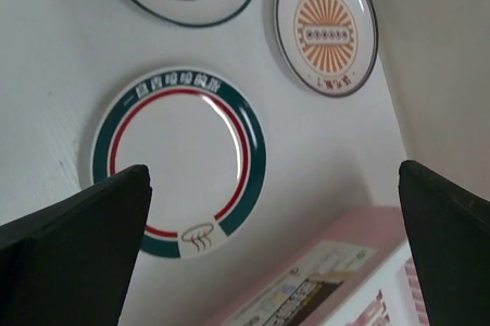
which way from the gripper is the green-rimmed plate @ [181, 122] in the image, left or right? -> Left.
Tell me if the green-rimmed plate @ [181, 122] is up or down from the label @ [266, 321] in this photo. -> Up.
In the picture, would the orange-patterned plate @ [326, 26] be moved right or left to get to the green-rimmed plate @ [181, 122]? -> Left.
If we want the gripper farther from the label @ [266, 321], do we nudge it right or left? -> Right.
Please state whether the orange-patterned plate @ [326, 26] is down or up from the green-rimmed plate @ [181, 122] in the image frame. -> Up.
